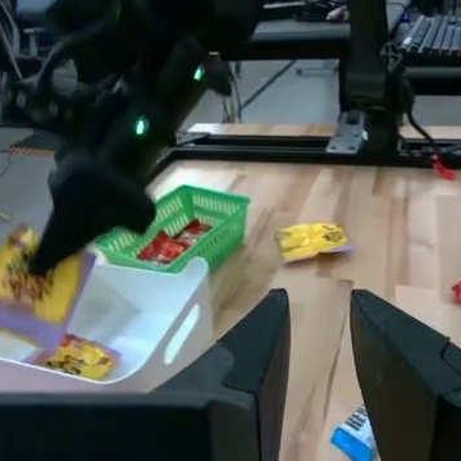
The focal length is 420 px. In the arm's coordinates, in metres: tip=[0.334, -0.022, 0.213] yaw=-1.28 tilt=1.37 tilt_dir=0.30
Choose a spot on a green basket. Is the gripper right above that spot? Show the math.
Green basket: at (205, 213)
Going straight down, the gripper lands: below the picture
Offset right in the picture ≈ -0.120 m
Offset up in the picture ≈ 0.393 m
Picture right, in the arm's axes = (cos(yaw), sin(yaw)) = (cos(-1.28), sin(-1.28)) = (0.287, -0.958)
Picture up, in the arm's axes = (-sin(yaw), cos(yaw)) = (0.958, 0.287)
Move = offset right × picture right + offset up × picture up = -0.120 × (0.287, -0.958) + 0.393 × (0.958, 0.287) = (0.342, 0.228) m
Goal = tip + move = (0.334, -0.022) + (0.342, 0.228) = (0.676, 0.206) m
Distance to move = √(0.342² + 0.228²) = 0.411 m
Lined up (within 0.02 m)? 0.411 ≥ 0.02, so no
